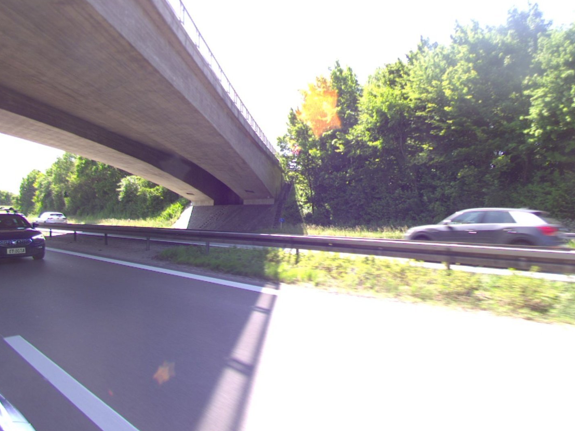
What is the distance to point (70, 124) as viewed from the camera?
25.9 metres

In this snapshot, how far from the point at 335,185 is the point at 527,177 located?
15.4m

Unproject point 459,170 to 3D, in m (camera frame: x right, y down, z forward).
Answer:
(12.81, -3.20, 28.98)

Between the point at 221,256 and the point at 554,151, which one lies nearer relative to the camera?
the point at 221,256

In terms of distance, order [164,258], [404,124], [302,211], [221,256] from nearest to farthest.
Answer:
1. [221,256]
2. [164,258]
3. [404,124]
4. [302,211]

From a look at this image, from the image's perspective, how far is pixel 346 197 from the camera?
119ft

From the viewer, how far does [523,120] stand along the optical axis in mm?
24704

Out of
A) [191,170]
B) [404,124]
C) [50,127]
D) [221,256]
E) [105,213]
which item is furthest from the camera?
[105,213]

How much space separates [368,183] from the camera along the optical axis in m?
34.8

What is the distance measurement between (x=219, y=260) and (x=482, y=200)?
2359 cm

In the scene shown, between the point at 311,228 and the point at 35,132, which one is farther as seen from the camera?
the point at 311,228

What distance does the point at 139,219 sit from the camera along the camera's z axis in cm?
6486

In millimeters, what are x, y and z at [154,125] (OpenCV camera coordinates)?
(-6860, -4575, 21494)

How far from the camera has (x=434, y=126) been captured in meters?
30.9

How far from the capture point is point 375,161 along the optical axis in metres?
40.6

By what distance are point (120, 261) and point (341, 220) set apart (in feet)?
86.3

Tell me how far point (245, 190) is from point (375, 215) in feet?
55.2

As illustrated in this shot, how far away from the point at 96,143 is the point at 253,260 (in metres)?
23.2

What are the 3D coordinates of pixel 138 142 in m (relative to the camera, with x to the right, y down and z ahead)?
(-11.89, -5.74, 33.44)

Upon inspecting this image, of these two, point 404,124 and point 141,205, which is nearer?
point 404,124

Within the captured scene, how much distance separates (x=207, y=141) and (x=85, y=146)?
34.4 feet

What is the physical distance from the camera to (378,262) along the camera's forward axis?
828cm

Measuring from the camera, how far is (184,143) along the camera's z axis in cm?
2595
